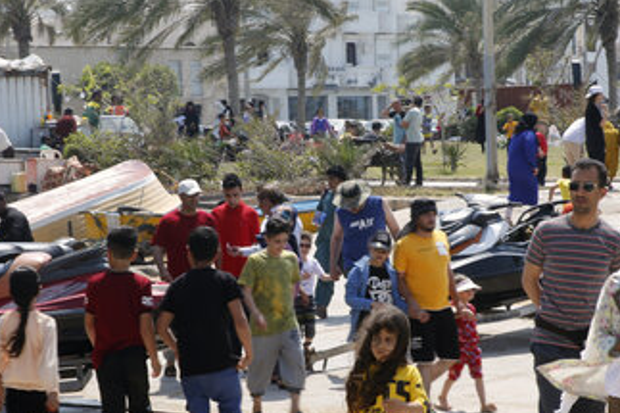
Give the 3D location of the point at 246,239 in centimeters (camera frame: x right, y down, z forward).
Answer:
(-51, 26, 1144)

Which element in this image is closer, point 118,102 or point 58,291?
point 58,291

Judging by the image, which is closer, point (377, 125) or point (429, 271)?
point (429, 271)

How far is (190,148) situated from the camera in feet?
93.0

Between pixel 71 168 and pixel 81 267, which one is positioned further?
pixel 71 168

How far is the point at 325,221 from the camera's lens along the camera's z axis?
13.0 m

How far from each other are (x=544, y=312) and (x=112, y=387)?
8.07 ft

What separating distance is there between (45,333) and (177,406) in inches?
141

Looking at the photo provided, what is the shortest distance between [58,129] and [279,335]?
23.5 m

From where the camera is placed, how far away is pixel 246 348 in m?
8.04

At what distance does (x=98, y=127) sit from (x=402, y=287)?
88.4 ft

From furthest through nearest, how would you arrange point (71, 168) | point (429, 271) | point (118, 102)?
point (118, 102)
point (71, 168)
point (429, 271)

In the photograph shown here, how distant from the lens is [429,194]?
2437 centimetres

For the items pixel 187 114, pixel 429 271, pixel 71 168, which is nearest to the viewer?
pixel 429 271

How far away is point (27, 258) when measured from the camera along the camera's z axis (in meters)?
11.2

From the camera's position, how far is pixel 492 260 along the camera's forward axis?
540 inches

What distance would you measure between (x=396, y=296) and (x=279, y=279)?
890 millimetres

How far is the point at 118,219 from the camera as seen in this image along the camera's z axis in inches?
760

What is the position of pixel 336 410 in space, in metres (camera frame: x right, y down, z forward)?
(0.20, 1.54, 10.76)

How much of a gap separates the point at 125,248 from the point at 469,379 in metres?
4.84

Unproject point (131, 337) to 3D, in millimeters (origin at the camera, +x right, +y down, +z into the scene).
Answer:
(-987, 721, 7876)

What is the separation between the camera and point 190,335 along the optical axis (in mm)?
7853

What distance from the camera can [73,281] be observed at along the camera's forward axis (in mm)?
11045
